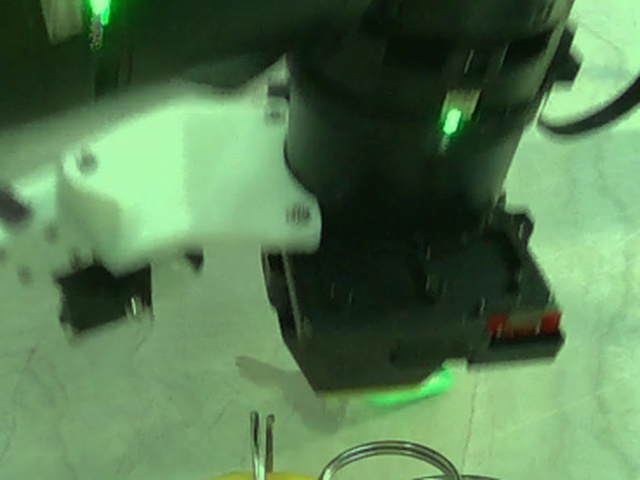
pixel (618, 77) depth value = 447 mm
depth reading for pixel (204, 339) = 296 mm
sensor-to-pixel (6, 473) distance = 249 mm
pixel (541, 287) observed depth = 166 mm
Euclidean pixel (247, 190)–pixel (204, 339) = 142 mm
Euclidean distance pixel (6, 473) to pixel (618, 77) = 412 mm
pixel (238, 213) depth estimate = 165 mm
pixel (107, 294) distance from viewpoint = 172 mm
